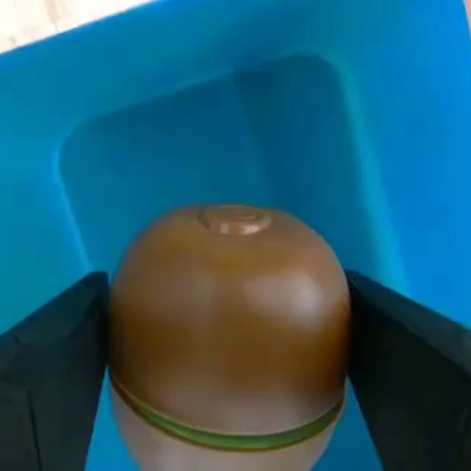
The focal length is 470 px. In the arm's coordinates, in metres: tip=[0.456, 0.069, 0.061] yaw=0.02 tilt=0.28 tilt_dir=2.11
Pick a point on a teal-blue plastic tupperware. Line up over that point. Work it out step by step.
Teal-blue plastic tupperware: at (275, 90)
Spot straight below the gripper: (228, 292)
Offset right in the image ≈ 0.013 m
Offset up in the image ≈ 0.055 m
Image right, in the arm's axes = (cos(yaw), sin(yaw)) = (cos(0.02), sin(0.02)) = (1.000, 0.020)
Image up, in the arm's axes = (-sin(yaw), cos(yaw)) = (-0.020, 1.000)
Move = offset right × image right + offset up × image up = 0.013 × (1.000, 0.020) + 0.055 × (-0.020, 1.000) = (0.012, 0.055) m
New position = tip + move = (0.456, 0.069) + (0.012, 0.055) = (0.468, 0.124) m
Distance to move = √(0.012² + 0.055²) = 0.056 m
Lined up to begin with (within 0.02 m)? 0.056 ≥ 0.02, so no
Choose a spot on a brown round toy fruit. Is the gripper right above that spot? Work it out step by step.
Brown round toy fruit: at (229, 298)
Spot straight below the gripper: (228, 292)
Offset right in the image ≈ 0.002 m
Offset up in the image ≈ 0.008 m
Image right, in the arm's axes = (cos(yaw), sin(yaw)) = (cos(0.02), sin(0.02)) = (1.000, 0.020)
Image up, in the arm's axes = (-sin(yaw), cos(yaw)) = (-0.020, 1.000)
Move = offset right × image right + offset up × image up = 0.002 × (1.000, 0.020) + 0.008 × (-0.020, 1.000) = (0.002, 0.008) m
New position = tip + move = (0.456, 0.069) + (0.002, 0.008) = (0.458, 0.077) m
Distance to move = √(0.002² + 0.008²) = 0.008 m
Lined up (within 0.02 m)? 0.008 < 0.02, so yes
